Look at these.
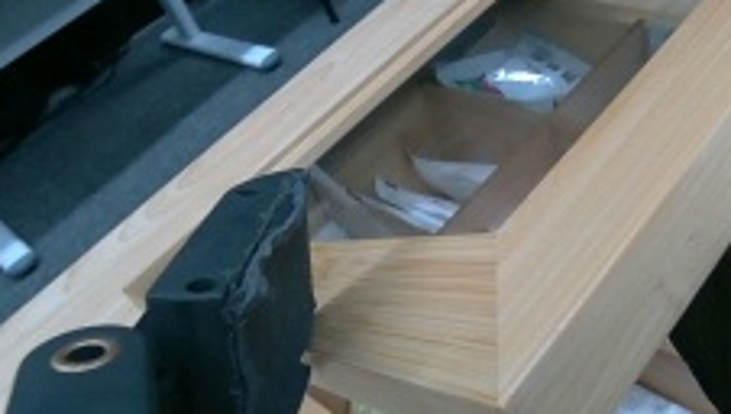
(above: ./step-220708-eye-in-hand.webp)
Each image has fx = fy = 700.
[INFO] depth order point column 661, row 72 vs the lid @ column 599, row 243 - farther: Point column 661, row 72.
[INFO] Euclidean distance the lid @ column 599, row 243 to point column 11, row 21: 207.1 cm.
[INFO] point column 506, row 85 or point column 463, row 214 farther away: Point column 506, row 85.
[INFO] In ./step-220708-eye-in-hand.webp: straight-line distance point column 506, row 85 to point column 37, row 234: 164.4 cm.
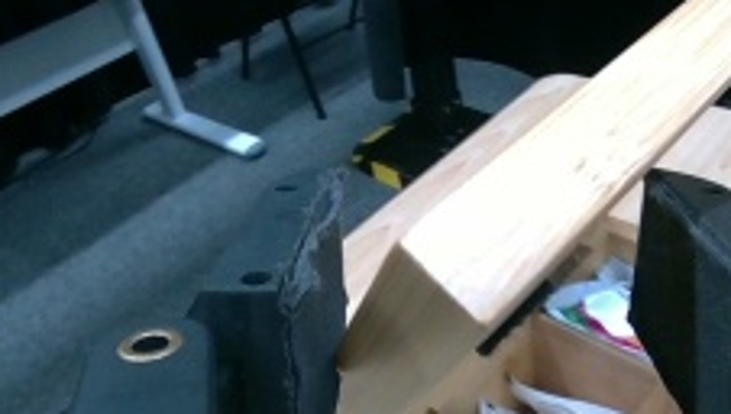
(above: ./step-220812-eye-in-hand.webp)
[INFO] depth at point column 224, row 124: 212.1 cm.
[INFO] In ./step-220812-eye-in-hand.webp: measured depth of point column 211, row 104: 223.8 cm.
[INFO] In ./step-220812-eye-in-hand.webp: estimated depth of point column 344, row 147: 189.9 cm.
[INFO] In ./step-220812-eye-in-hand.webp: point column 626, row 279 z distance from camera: 34.1 cm.
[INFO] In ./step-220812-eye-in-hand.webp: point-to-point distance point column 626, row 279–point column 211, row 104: 201.7 cm.
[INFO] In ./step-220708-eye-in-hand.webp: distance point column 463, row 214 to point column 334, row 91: 25.3 cm.
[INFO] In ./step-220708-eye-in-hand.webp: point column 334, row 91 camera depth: 47.9 cm.
